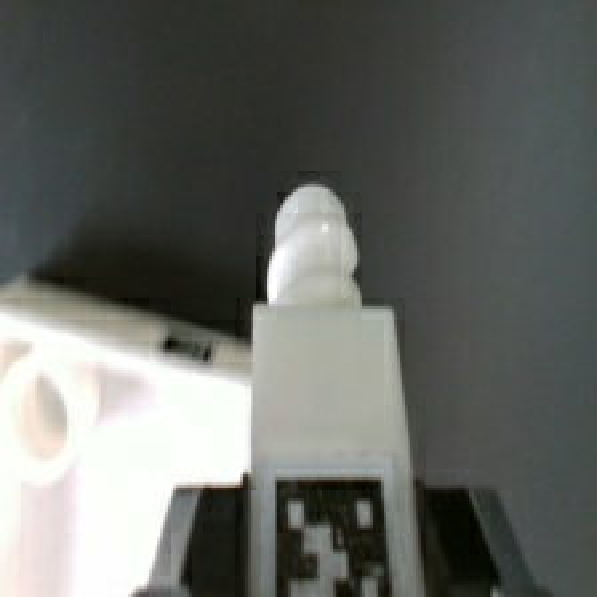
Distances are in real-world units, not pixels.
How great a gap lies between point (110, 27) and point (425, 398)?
18.3 centimetres

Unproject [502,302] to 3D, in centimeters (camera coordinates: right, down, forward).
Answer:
(10.3, 0.3, 21.8)

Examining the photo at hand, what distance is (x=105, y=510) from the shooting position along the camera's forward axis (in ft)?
0.712

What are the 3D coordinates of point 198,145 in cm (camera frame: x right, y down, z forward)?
(-4.9, -3.9, 19.9)

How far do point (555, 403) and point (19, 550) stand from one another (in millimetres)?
285

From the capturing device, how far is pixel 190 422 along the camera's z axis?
212 millimetres

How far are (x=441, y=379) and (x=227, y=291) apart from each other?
113 mm

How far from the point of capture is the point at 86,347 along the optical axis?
180 mm

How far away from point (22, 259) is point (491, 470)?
0.246 metres

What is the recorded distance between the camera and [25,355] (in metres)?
0.200

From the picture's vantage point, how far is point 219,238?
20.5 cm

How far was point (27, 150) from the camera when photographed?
0.642 ft

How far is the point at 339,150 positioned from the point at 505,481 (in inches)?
5.36

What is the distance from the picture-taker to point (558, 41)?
0.203 meters

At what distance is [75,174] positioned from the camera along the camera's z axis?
0.198m

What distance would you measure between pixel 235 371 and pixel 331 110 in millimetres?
82

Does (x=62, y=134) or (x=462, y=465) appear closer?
(x=62, y=134)

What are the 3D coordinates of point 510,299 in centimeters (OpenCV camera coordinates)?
(10.7, 0.2, 21.8)

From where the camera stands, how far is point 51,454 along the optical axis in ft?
0.654

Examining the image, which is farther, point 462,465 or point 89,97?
point 462,465
